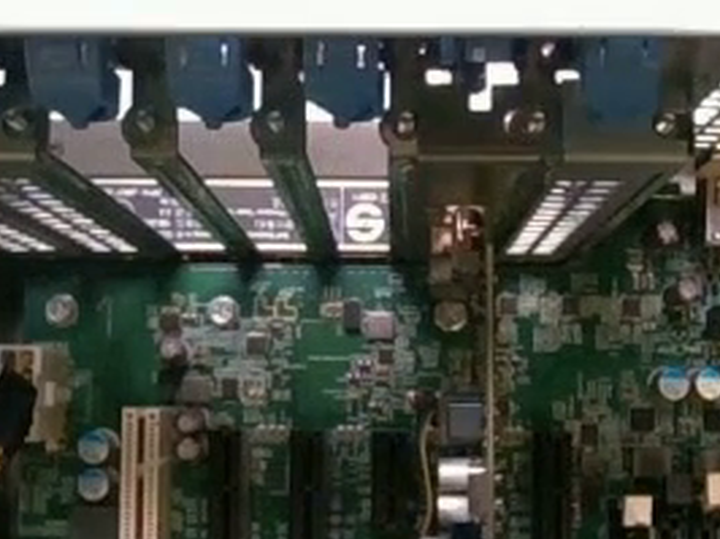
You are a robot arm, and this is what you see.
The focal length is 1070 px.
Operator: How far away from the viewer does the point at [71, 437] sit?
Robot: 27.3 centimeters
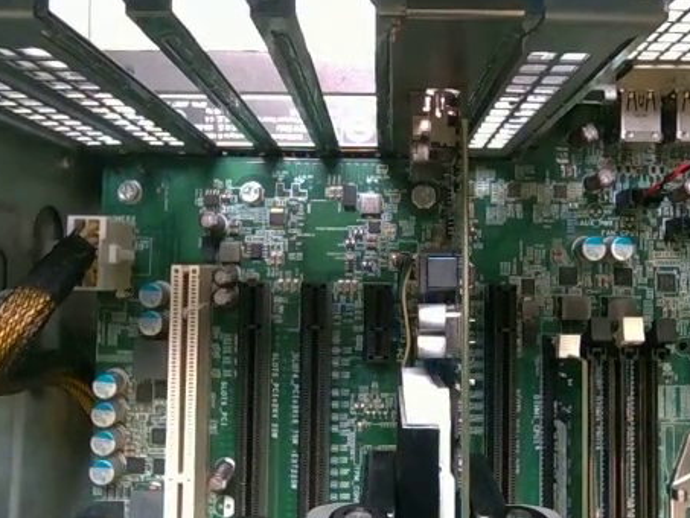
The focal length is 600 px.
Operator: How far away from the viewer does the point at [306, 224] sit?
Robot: 20.6 centimeters
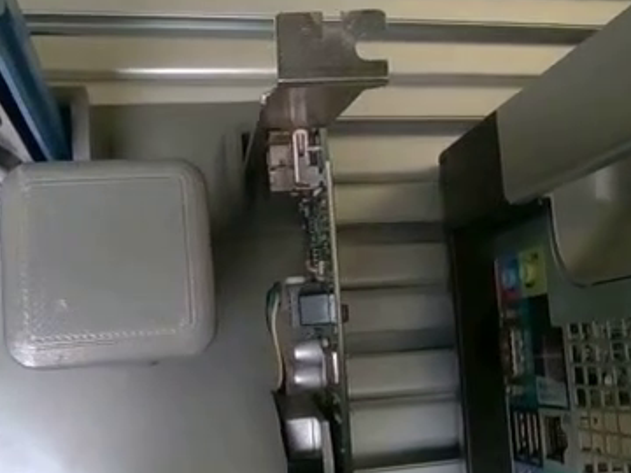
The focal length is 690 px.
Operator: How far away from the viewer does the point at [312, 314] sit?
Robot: 15.9 centimeters
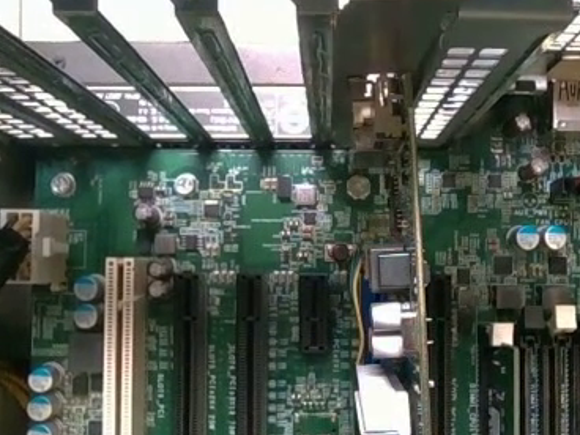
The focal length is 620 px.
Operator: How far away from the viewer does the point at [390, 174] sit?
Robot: 21.2 centimeters
